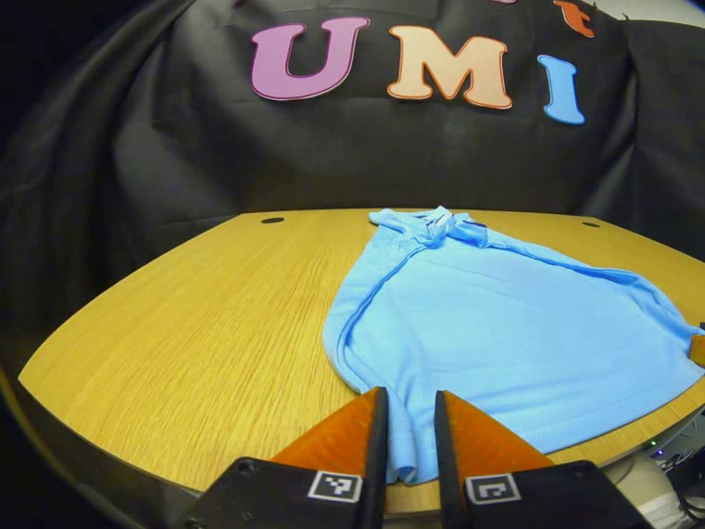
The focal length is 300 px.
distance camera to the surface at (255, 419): 14 centimeters
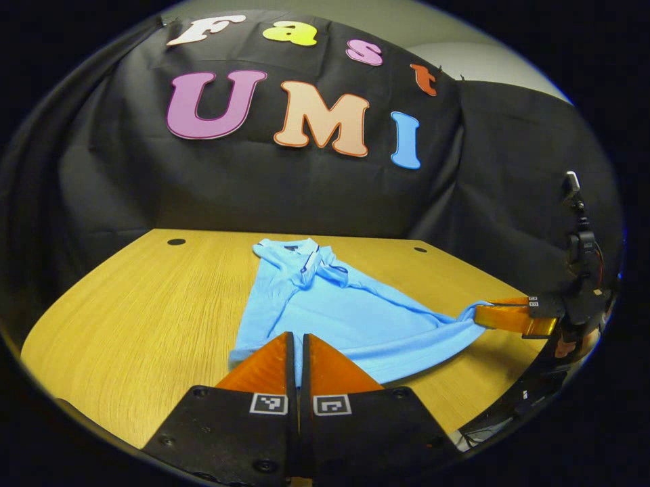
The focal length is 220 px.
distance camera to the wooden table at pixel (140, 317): 20 centimeters
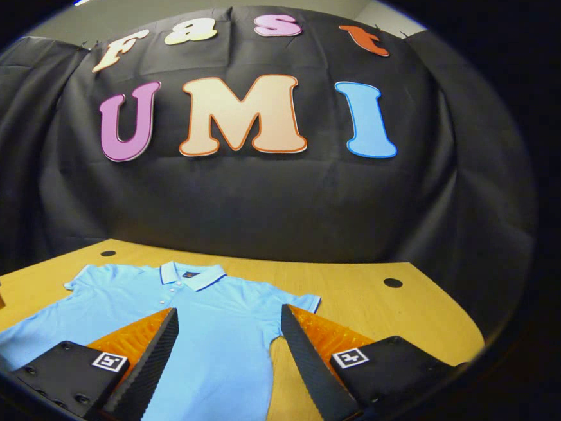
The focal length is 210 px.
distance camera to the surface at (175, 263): 48 centimeters
